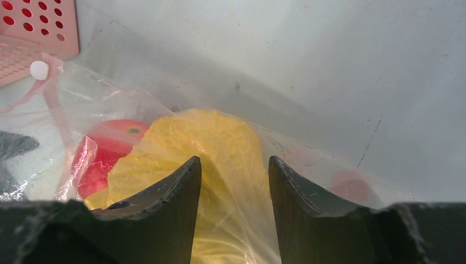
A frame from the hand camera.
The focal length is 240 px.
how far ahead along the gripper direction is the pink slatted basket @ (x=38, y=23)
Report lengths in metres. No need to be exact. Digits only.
0.17
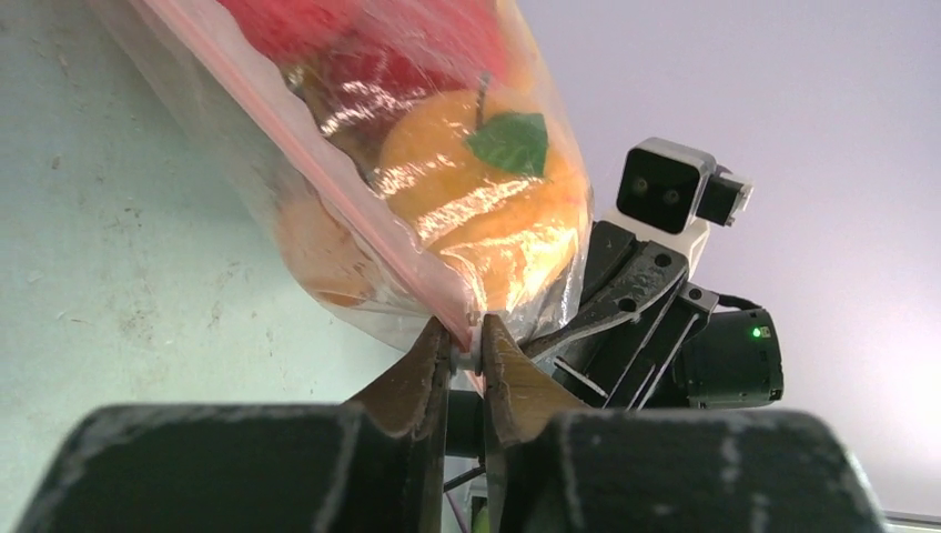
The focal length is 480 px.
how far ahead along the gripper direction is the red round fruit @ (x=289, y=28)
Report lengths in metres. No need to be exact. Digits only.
0.05
